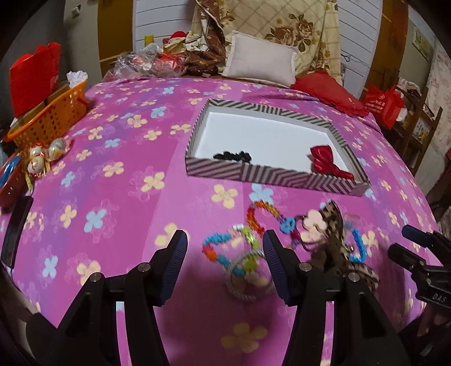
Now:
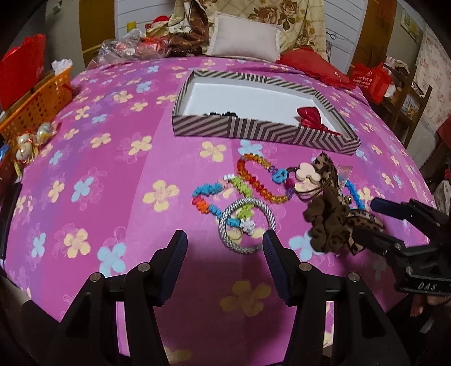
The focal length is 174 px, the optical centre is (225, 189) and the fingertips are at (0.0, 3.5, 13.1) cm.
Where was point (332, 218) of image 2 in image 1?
[331, 272]
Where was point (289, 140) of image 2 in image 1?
[300, 185]
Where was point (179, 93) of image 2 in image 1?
[193, 126]
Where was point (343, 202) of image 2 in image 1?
[345, 253]
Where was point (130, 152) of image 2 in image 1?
[142, 188]
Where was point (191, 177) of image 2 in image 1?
[202, 223]
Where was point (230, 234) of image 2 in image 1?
[235, 283]
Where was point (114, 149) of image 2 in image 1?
[127, 182]
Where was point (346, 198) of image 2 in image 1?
[348, 247]
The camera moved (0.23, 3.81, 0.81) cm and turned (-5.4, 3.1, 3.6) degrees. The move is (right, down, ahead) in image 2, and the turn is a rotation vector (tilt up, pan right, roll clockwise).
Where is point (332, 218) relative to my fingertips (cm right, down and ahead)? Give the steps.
Match in image 1: (331, 272)
Lens distortion: too large to triangulate
Estimated depth ~ 15.1 cm
Right of the camera ~ 10.8 cm
Down from the camera ~ 2.9 cm
Offset = (right, down, depth) - fingertips = (10.8, 2.9, 15.1) - (0.0, 3.5, 13.1) = (10.8, -0.6, 2.0) cm
Between the fingers? no
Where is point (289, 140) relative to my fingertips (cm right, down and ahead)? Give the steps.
Match in image 1: (300, 185)
Lens distortion: too large to triangulate
Estimated depth ~ 24.7 cm
Right of the camera ~ 9.8 cm
Down from the camera ~ -7.5 cm
Offset = (right, down, depth) - fingertips = (9.8, -7.5, 24.7) - (0.0, 3.5, 13.1) = (9.8, -11.0, 11.6) cm
Between the fingers? no
